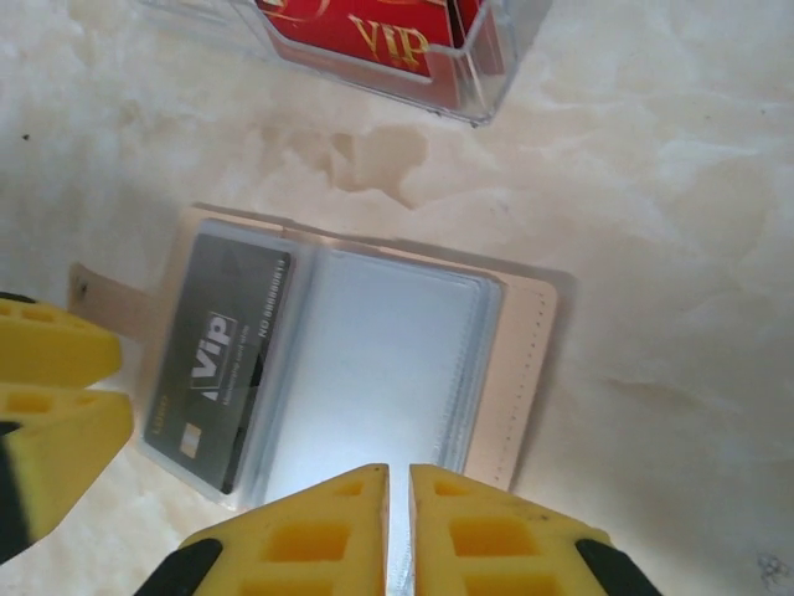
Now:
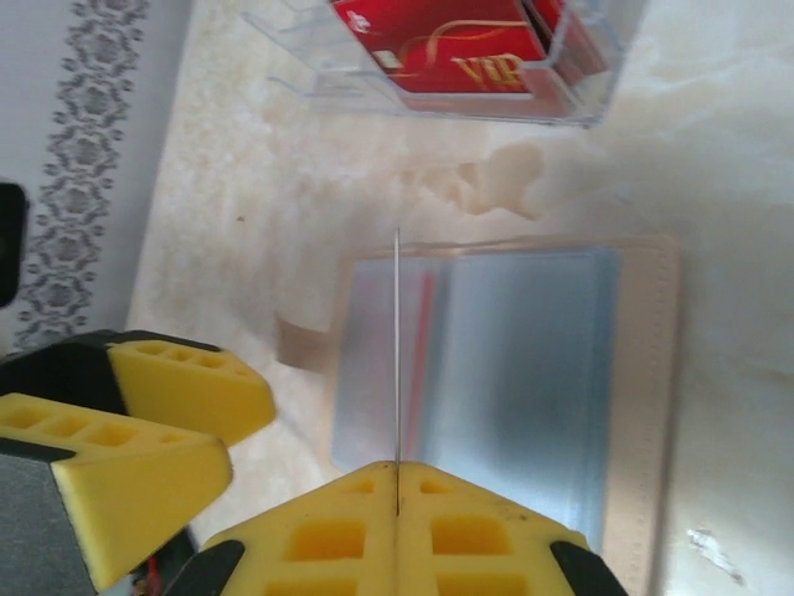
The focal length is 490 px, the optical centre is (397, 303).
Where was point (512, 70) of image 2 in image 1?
[414, 48]
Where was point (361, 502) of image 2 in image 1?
on the gripper
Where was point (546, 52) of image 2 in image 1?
[457, 40]
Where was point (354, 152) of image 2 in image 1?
[202, 89]
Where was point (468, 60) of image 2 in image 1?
[366, 22]
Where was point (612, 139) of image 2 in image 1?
[498, 144]
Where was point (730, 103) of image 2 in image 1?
[605, 136]
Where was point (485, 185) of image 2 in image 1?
[362, 162]
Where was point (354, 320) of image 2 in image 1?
[190, 288]
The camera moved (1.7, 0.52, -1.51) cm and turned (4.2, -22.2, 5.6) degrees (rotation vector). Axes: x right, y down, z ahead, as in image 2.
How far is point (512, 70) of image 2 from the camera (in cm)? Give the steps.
Match in image 1: (414, 48)
Lens distortion: small
Corrected for the turn = (414, 48) rotated by (-4.2, 22.2, -5.6) degrees = (587, 64)
Parallax in x = 587 - 512 = 75 px
Pixels from centre = 587 - 397 = 190 px
Depth = (focal length * move right - pixels from centre * move ahead) / parallax = (490 * 1.7 - 190 * (-1.51)) / 75 = (833 - (-286.9)) / 75 = 1119.9 / 75 = 14.9 cm
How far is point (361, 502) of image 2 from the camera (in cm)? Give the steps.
Match in image 1: it moves with the camera, so can't triangulate
Estimated depth ≈ 7.4 cm
